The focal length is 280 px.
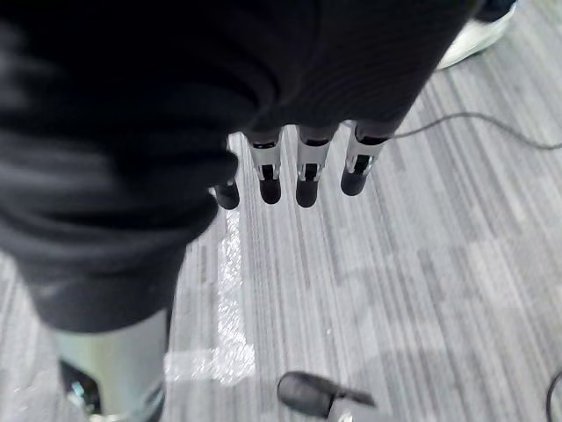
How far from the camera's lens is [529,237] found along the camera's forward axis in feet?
2.006

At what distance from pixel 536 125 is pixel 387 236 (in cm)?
50.1

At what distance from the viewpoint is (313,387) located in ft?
1.719

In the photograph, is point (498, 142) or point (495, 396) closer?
point (495, 396)

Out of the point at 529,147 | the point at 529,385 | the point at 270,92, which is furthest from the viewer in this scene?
the point at 529,147

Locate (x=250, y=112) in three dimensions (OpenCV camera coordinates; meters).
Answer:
(-0.004, -0.025, 0.060)

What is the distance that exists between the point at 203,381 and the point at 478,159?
2.731 ft

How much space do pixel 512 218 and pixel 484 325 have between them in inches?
10.21

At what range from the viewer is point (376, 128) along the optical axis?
11.5 cm

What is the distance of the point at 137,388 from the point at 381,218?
2.189 feet

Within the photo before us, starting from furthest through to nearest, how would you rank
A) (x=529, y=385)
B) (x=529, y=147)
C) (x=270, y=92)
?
(x=529, y=147)
(x=529, y=385)
(x=270, y=92)

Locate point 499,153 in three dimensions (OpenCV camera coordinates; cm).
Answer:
(57.8, -17.8, 68.6)

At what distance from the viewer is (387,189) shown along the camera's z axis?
68.9 centimetres

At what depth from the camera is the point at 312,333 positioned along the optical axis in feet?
1.942

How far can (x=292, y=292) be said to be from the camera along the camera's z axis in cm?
62.7

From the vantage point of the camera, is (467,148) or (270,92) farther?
(467,148)

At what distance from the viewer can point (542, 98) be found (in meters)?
0.719

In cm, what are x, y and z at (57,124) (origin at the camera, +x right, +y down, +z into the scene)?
(-3.2, -1.5, 4.2)

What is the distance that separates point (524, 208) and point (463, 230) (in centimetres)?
15.2

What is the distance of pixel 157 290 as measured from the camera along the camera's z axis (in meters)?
0.066

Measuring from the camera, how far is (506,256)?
60.7 cm

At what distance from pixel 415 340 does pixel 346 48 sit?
0.651 meters

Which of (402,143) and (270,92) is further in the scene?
(402,143)
